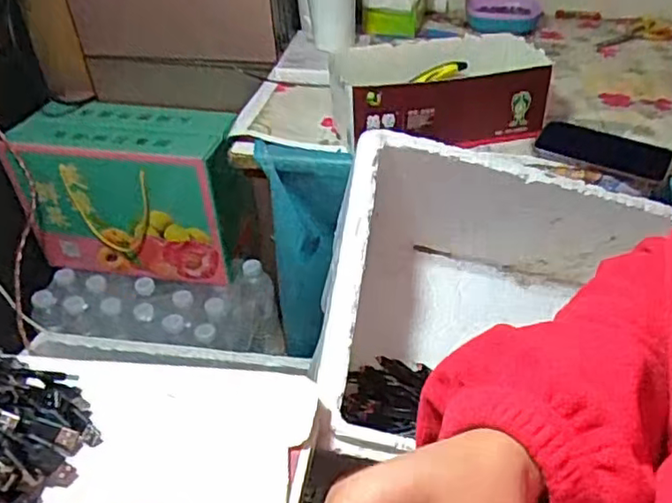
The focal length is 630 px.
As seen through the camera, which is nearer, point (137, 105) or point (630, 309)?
point (630, 309)

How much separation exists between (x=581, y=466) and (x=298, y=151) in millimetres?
602

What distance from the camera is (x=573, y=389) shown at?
26.7 cm

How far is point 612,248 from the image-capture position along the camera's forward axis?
2.458ft

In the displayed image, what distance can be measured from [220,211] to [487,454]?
0.81m

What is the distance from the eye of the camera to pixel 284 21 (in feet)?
3.35

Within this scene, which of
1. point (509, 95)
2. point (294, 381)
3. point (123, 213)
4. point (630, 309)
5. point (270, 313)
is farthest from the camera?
point (270, 313)

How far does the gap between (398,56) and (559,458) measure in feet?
2.15

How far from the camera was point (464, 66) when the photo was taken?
32.45 inches

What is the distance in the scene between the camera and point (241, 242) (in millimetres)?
1079

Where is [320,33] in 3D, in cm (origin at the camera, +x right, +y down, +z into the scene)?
(-2.1, -35.9, 107.0)

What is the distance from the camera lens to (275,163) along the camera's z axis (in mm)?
793

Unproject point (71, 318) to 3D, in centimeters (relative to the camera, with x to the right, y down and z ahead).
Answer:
(-42.2, 11.0, 105.8)

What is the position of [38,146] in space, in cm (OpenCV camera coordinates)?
(-41.7, -14.7, 95.5)

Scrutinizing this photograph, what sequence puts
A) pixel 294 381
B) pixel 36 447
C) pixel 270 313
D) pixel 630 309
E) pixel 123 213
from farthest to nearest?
pixel 270 313, pixel 123 213, pixel 294 381, pixel 36 447, pixel 630 309

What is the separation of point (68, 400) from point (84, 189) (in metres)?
0.57

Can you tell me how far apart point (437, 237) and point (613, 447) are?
0.57 meters

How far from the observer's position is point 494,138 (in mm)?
782

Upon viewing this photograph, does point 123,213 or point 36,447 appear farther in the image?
point 123,213

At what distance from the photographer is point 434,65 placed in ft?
2.74

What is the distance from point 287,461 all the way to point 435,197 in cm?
39.1

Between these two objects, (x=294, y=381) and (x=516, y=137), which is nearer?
(x=294, y=381)

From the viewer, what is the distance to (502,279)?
0.84 m
